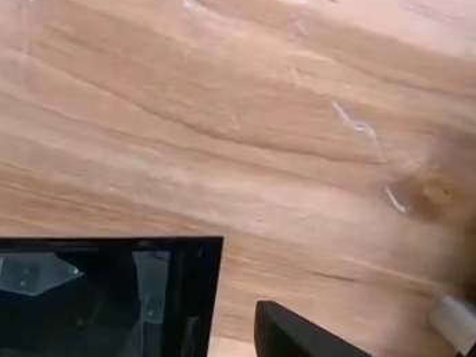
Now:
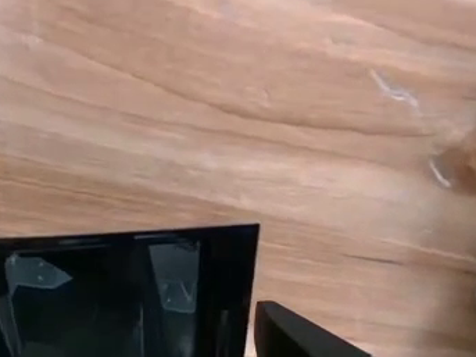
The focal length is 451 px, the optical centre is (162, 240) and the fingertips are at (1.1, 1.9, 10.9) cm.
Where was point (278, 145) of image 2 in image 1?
[246, 165]
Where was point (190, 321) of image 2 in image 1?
[157, 326]
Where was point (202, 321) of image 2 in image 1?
[169, 326]
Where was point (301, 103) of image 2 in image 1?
[269, 128]
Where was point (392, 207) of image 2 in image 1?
[351, 229]
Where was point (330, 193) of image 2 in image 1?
[294, 212]
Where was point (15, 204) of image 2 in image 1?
out of view
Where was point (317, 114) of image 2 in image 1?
[283, 139]
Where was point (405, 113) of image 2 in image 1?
[364, 142]
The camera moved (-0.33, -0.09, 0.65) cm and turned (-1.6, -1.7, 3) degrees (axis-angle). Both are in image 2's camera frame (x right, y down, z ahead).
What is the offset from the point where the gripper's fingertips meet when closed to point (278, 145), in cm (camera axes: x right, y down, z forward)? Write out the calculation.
In image 1: (246, 165)
Lens distortion: small
Corrected for the turn = (246, 165) rotated by (1.6, 1.7, -3) degrees = (256, 147)
Shift in x = 256 - 278 = -22 px
Pixels from centre = 256 - 162 = 94 px
Depth = (focal length * move right - pixels from centre * move ahead) / shift = (451 * (-0.33) - 94 * 0.65) / (-22) = (-148.83 - 61.1) / (-22) = -209.93 / (-22) = 9.5 cm
Right of the camera = (x - centre x) * depth / focal length = (278 - 162) * 9.5 / 451 = 2.4 cm
Down from the camera = (y - centre y) * depth / focal length = (145 - 240) * 9.5 / 451 = -2.0 cm
Offset = (right, down, depth) - fingertips = (2.4, -2.0, 9.5) - (1.1, 1.9, 10.9) = (1.3, -3.9, -1.4) cm
Between the fingers? no
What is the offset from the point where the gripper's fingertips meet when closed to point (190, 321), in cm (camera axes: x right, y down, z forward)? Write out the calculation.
In image 1: (157, 326)
Lens distortion: small, but the shift is too small to rely on once the turn is undone
Depth: about 12.1 cm
Right of the camera = (x - centre x) * depth / focal length = (190 - 162) * 12.1 / 451 = 0.8 cm
Down from the camera = (y - centre y) * depth / focal length = (321 - 240) * 12.1 / 451 = 2.2 cm
Offset = (right, down, depth) - fingertips = (0.8, 2.2, 12.1) - (1.1, 1.9, 10.9) = (-0.3, 0.3, 1.2) cm
Between the fingers? maybe
